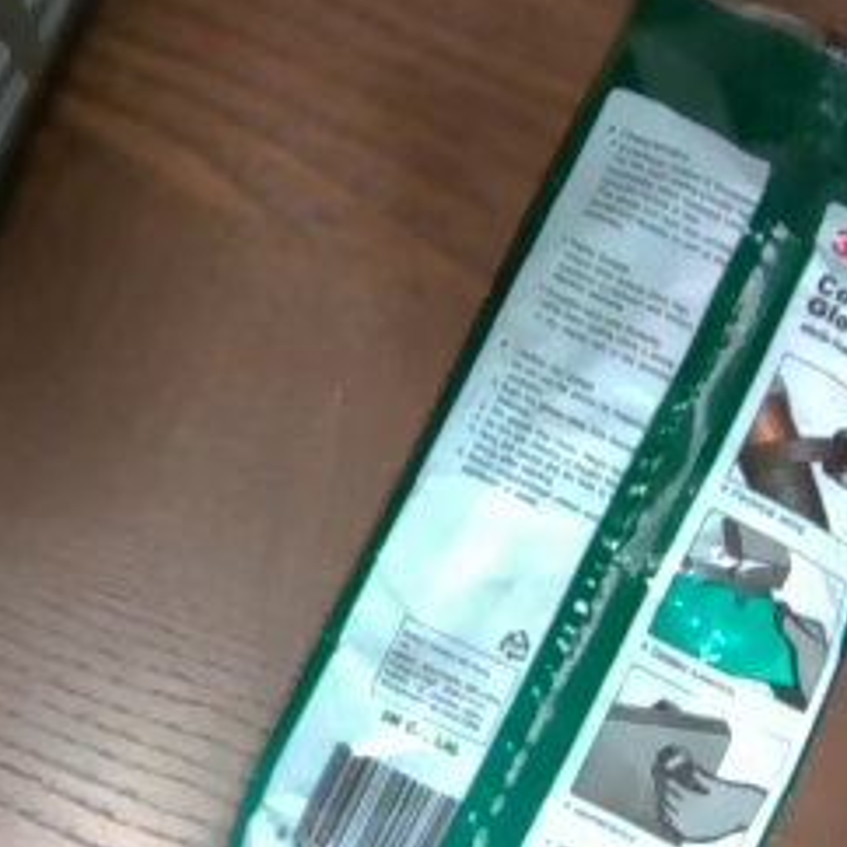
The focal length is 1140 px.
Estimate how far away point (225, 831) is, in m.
0.31
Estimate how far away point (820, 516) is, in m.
0.31
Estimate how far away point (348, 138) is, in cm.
32.2
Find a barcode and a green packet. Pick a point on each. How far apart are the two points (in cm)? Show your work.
Barcode: pixel (376, 820), depth ≈ 30.2 cm
Green packet: pixel (523, 775), depth ≈ 30.5 cm
Gap across the image ≈ 4.1 cm
Depth gap = 30.5 - 30.2 = 0.3 cm
Distance = √(gap across the image² + depth gap²) = √(4.1² + 0.3²) = 4.1 cm
